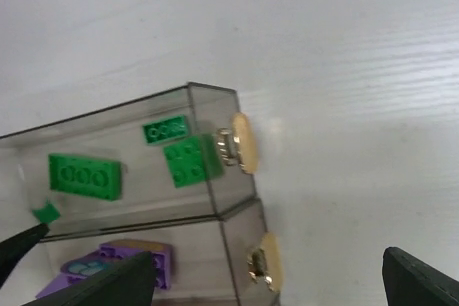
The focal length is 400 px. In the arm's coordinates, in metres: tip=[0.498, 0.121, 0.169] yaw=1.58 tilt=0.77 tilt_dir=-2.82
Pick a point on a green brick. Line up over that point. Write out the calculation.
Green brick: at (74, 174)
Going straight down, the gripper lands at: (332, 204)
Offset right in the picture ≈ -0.212 m
Offset up in the picture ≈ 0.023 m
Picture right, in the arm's axes = (cos(yaw), sin(yaw)) = (cos(1.58), sin(1.58)) = (-0.009, 1.000)
Picture up, in the arm's axes = (-sin(yaw), cos(yaw)) = (-1.000, -0.009)
Move = offset right * picture right + offset up * picture up = -0.212 * (-0.009, 1.000) + 0.023 * (-1.000, -0.009) = (-0.021, -0.212) m
Goal = tip + move = (0.498, 0.121) + (-0.021, -0.212) = (0.477, -0.091) m
Distance to move = sqrt((-0.021)^2 + (-0.212)^2) = 0.213 m
Lined up already (within 0.02 m)? 0.213 >= 0.02, so no
